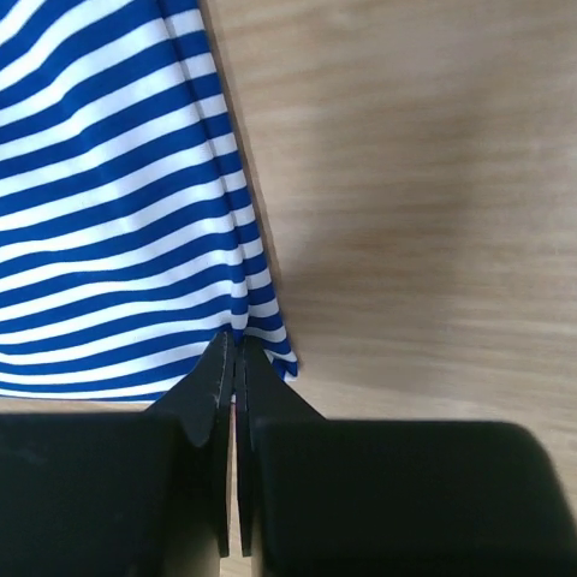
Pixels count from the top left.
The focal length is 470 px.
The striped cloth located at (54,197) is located 7 centimetres from the end effector's fingertips.
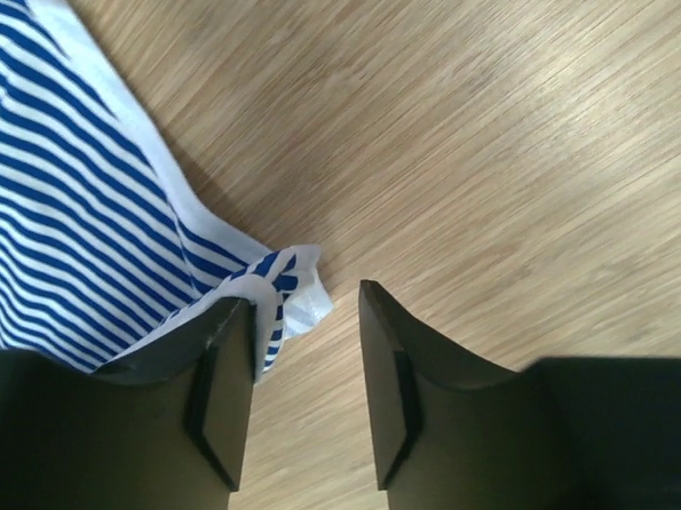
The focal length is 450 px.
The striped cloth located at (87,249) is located 12 centimetres from the end effector's fingertips.
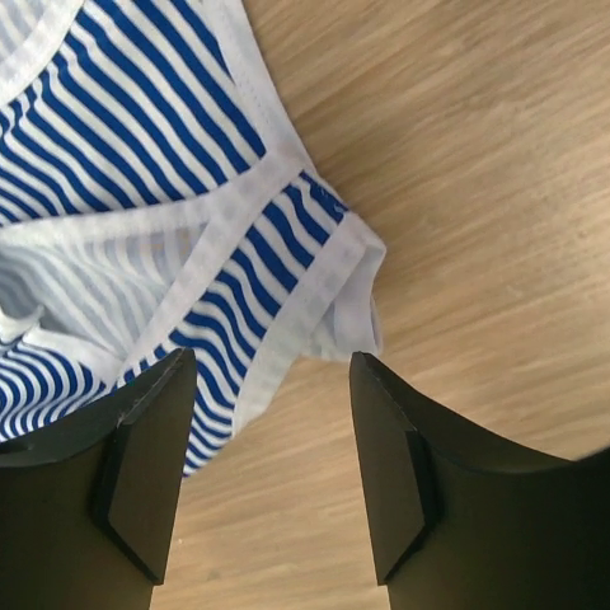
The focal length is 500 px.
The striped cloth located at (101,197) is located 10 centimetres from the end effector's fingertips.
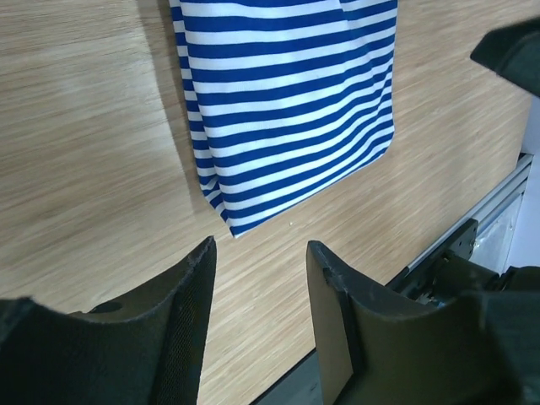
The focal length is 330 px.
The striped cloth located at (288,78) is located 8 centimetres from the end effector's fingertips.
